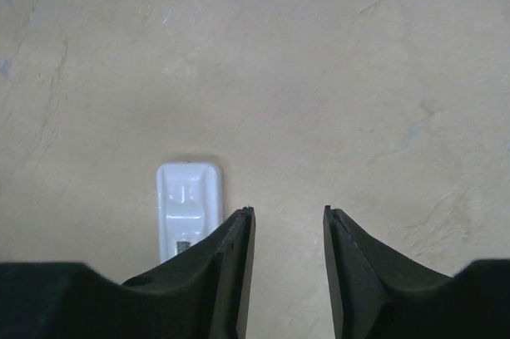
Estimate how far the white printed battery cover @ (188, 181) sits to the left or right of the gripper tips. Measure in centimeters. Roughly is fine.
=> 8 centimeters left
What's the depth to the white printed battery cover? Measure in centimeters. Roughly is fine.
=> 26 centimeters
